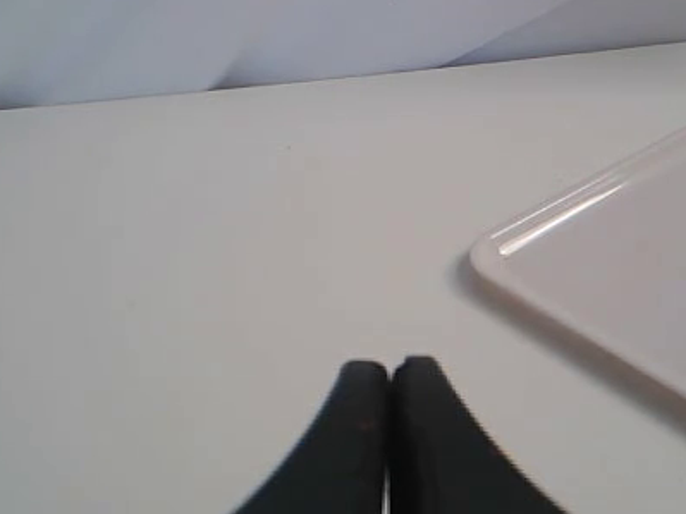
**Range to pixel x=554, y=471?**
32.4 centimetres

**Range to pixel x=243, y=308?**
43.6 centimetres

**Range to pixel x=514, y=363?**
37.6 centimetres

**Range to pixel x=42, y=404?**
39.6 centimetres

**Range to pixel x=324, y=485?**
8.4 centimetres

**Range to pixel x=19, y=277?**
48.8 centimetres

